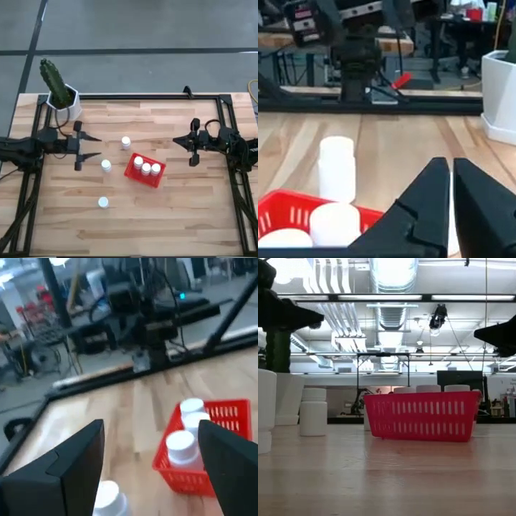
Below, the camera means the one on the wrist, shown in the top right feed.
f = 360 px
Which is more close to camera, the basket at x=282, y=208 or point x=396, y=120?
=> The basket at x=282, y=208
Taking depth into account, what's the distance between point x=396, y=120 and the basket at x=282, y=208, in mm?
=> 372 mm
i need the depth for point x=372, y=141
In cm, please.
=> 58.4 cm
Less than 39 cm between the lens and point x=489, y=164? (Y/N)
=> N
